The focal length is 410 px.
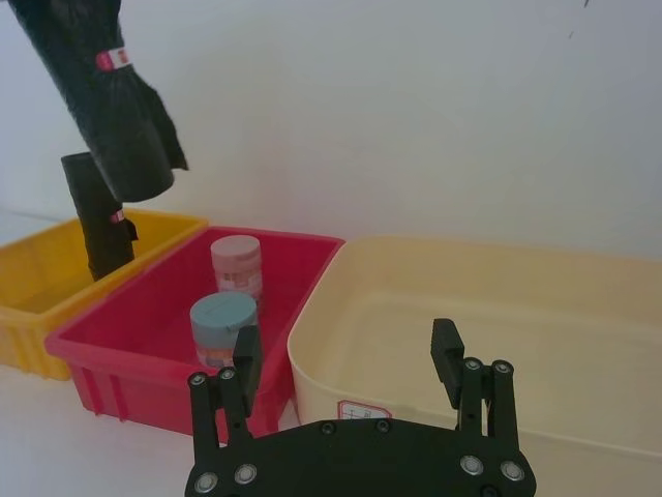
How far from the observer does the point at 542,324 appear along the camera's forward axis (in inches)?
16.53

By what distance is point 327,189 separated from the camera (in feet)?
1.69

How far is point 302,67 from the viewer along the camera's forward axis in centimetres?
46.3

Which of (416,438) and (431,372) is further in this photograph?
(431,372)

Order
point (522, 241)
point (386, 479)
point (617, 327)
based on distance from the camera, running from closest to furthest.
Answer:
point (386, 479)
point (617, 327)
point (522, 241)

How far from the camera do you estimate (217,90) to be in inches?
19.88

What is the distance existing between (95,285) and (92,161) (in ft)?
0.46

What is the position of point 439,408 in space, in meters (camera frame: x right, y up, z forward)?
(0.087, -0.131, 0.332)

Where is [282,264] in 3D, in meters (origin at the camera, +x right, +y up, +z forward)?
(-0.058, -0.018, 0.474)

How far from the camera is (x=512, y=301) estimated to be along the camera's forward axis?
1.432 feet

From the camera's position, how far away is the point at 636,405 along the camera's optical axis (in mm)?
332

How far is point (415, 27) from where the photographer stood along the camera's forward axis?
0.41 meters

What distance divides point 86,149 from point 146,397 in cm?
46.7

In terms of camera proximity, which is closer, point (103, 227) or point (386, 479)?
point (386, 479)

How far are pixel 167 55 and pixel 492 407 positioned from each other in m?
0.54

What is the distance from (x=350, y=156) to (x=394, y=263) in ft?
0.46

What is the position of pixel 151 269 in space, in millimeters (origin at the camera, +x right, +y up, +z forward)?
(-174, -20, 389)

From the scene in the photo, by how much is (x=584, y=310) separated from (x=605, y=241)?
0.08 m

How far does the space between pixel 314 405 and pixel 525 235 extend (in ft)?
1.10

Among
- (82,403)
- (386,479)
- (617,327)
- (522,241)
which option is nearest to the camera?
(386,479)

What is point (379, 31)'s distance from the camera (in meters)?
0.42

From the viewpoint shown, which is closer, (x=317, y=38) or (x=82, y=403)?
(x=82, y=403)

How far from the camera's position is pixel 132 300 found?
0.37 metres
